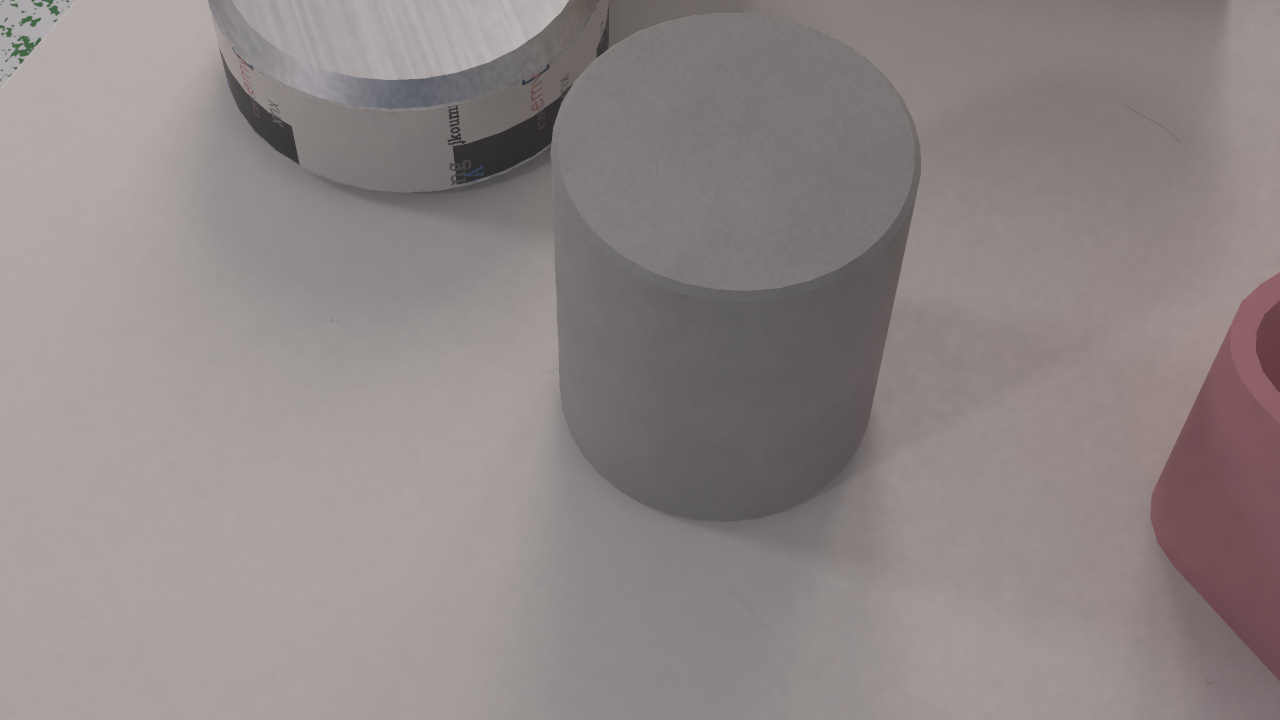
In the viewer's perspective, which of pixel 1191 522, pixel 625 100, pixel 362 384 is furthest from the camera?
pixel 362 384

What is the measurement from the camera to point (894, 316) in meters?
0.405

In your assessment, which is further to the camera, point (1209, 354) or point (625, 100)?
point (1209, 354)

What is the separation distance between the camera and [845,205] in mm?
325

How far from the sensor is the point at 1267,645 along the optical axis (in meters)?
0.359

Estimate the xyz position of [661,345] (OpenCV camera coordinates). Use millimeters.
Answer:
(4, -2, 331)

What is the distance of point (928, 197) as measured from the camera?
1.384 ft

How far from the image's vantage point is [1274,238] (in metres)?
0.417

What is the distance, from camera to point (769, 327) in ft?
1.057

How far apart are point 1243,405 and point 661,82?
0.112 metres

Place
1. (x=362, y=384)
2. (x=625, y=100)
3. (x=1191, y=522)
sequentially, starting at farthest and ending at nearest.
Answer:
(x=362, y=384)
(x=1191, y=522)
(x=625, y=100)

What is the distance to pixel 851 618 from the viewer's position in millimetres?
367

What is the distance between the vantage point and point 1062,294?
1.340ft

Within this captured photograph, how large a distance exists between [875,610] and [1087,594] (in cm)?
4.0

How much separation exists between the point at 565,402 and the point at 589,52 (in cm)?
8.0

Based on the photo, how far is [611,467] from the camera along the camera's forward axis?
1.231 feet

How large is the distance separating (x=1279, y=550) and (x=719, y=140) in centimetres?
12.0

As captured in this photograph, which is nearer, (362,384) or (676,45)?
(676,45)

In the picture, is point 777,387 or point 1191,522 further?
point 1191,522

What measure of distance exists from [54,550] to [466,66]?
123 mm

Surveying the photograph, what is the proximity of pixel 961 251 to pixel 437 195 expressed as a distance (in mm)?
111

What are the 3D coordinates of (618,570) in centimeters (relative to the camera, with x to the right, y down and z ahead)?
(-0.4, 4.0, 37.2)

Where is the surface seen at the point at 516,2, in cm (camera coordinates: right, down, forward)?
(-2.5, -7.3, 40.4)
